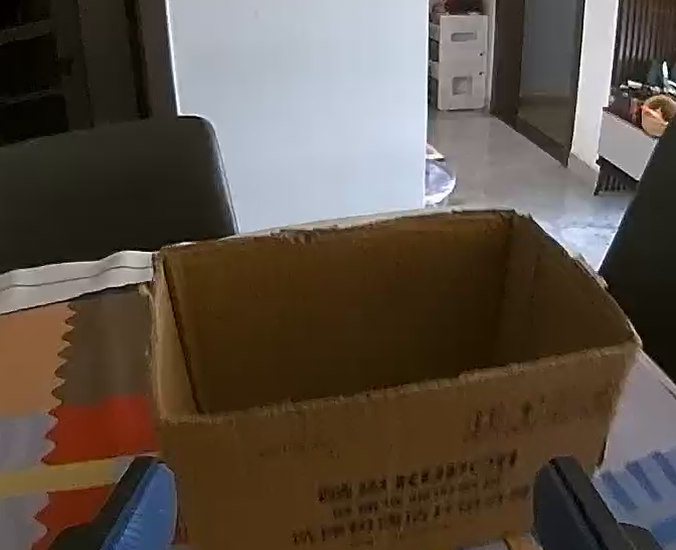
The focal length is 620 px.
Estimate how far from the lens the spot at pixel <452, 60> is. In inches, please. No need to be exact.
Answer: Approximately 138 inches.
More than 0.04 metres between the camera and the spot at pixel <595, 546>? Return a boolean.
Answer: True
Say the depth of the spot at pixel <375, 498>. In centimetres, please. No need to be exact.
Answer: Approximately 29 centimetres.
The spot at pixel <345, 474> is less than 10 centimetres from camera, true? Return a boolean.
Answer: False
